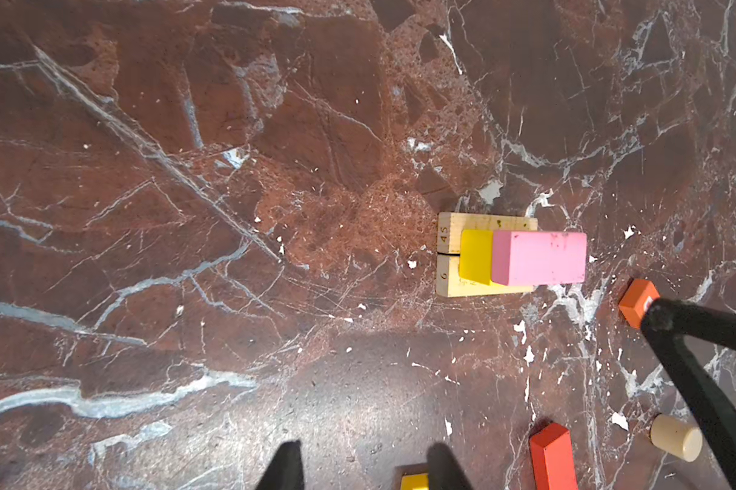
Question: Tell me the width of the pink brick at (532, 259) in the real world. Report lengths in cm. Digits only.
Answer: 2.8

Question: Nearer to camera: the tan cylinder at (678, 438), or the pink brick at (532, 259)?
Answer: pink brick

